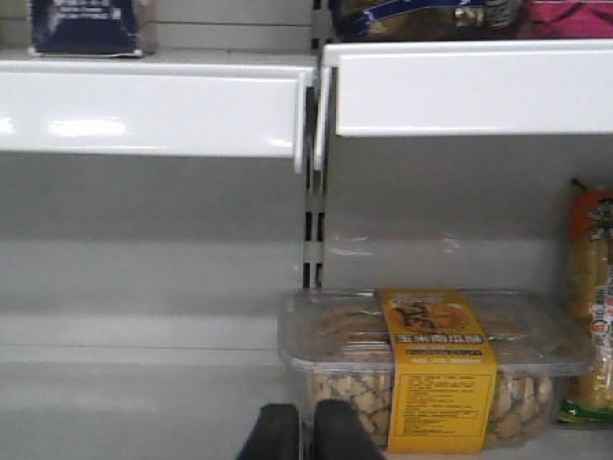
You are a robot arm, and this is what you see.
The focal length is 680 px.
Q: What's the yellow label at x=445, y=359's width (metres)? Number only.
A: 0.072
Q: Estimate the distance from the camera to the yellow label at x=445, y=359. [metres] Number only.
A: 0.489
